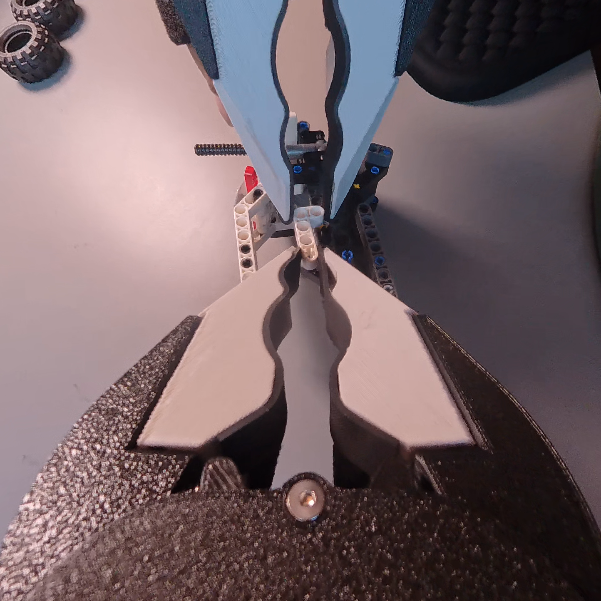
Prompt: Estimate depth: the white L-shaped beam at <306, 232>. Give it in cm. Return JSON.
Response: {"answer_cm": 14.8}

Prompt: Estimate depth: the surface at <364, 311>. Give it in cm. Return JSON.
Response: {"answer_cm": 9.9}

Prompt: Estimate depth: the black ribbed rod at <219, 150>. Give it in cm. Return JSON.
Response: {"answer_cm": 20.9}

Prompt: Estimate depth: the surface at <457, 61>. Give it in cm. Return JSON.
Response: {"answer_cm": 22.7}

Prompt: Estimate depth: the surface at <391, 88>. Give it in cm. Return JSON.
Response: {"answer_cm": 12.3}

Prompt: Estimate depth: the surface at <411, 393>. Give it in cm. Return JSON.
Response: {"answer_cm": 7.4}

